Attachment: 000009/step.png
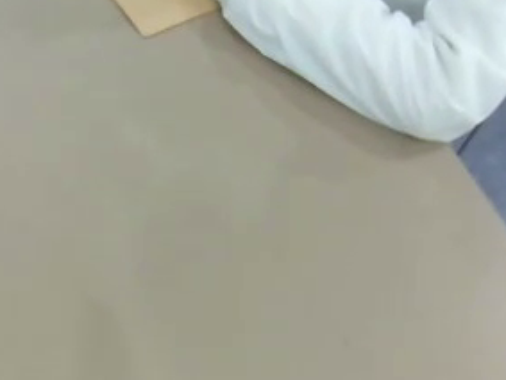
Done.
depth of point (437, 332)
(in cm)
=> ~52.6 cm
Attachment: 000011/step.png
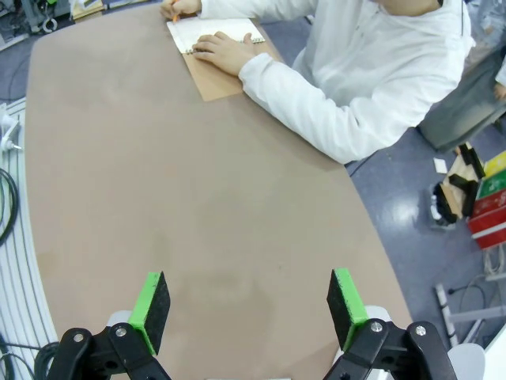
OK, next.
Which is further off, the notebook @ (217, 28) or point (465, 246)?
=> Point (465, 246)
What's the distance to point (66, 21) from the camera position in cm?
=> ~159.9 cm
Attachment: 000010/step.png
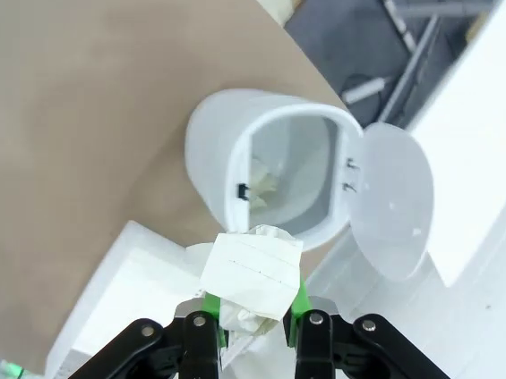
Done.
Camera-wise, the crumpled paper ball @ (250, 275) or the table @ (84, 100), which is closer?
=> The crumpled paper ball
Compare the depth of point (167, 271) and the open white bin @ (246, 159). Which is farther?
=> Point (167, 271)
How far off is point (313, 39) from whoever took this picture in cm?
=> ~129.6 cm
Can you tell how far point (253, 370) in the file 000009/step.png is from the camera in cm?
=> ~48.1 cm
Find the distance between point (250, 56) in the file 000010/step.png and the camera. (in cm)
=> ~34.2 cm
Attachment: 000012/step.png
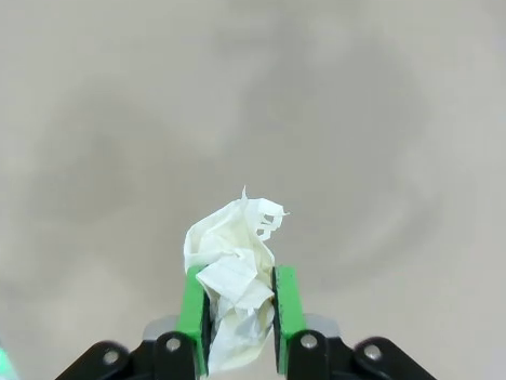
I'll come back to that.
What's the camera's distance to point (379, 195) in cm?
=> ~26.0 cm
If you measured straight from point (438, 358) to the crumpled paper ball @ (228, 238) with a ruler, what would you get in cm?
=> ~28.9 cm
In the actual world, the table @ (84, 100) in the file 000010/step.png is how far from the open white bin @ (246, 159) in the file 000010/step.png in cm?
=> ~18.3 cm
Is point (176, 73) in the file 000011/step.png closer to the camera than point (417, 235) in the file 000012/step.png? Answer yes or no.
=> No
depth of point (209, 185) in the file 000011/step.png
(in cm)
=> ~48.2 cm
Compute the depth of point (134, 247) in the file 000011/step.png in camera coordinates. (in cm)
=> ~42.1 cm
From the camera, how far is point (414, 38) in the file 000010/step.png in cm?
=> ~152.4 cm
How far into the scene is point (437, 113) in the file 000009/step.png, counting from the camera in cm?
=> ~57.8 cm
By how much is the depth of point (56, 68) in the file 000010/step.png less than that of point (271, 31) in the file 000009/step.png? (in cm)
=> 33.8 cm
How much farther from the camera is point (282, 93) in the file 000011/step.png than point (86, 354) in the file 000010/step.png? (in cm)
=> 12.0 cm
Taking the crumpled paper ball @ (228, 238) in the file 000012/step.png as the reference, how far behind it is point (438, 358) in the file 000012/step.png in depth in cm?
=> ~17.6 cm
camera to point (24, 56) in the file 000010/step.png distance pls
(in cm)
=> ~24.2 cm
